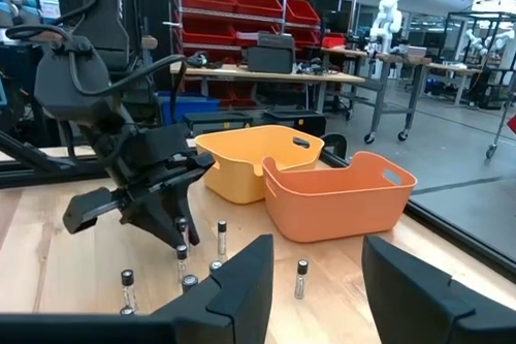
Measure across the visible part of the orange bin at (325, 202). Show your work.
Physical span ≈ 19.7 cm
Opposite edges: (266, 201), (411, 192)
Span in pixels = √((411 - 266)² + (201 - 192)²) = 145 px
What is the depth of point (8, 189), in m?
0.502
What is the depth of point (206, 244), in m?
0.423
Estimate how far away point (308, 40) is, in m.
4.198
